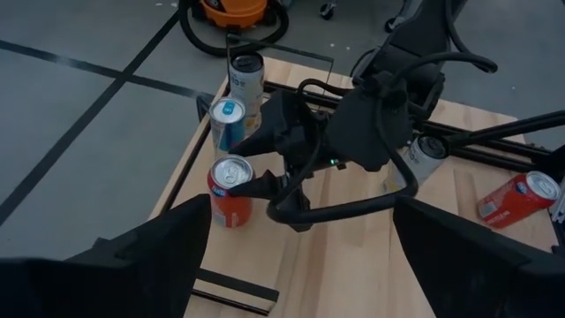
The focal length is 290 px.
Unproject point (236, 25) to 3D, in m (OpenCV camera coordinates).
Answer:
(-0.357, -1.010, 2.105)

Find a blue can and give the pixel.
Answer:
(228, 119)

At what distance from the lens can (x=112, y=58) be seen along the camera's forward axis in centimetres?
188.5

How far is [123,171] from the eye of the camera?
4.682 feet

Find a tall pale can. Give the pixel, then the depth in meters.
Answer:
(245, 79), 0.449 meters

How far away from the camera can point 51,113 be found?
1.582 m

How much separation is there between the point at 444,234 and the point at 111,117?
186.0cm

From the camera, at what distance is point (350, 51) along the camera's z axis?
2.185 m

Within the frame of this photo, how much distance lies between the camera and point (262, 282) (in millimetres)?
420

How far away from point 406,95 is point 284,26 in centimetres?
222.5

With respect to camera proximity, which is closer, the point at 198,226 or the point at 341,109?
the point at 198,226

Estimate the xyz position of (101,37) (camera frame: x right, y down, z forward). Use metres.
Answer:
(-1.297, -0.878, 2.000)

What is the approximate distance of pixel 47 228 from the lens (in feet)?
4.068

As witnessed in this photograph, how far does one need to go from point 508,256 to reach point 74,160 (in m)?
1.767

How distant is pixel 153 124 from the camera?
160.6 cm

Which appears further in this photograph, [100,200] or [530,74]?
[530,74]

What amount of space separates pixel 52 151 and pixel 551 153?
6.423 ft

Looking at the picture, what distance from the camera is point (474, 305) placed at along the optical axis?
0.071 meters

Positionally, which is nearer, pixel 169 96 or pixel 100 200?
pixel 100 200
